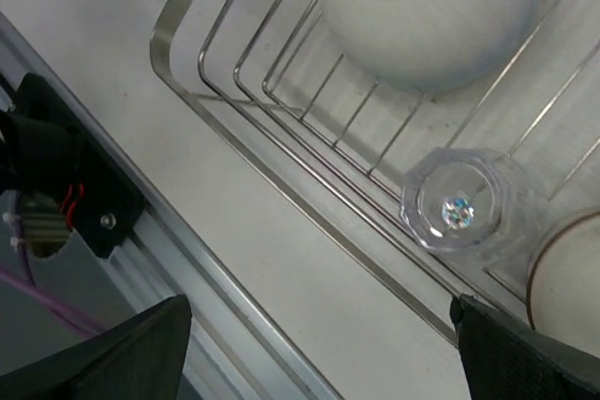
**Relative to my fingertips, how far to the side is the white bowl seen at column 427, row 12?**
I'd say 5.0 centimetres right.

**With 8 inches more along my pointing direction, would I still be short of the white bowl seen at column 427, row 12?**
no

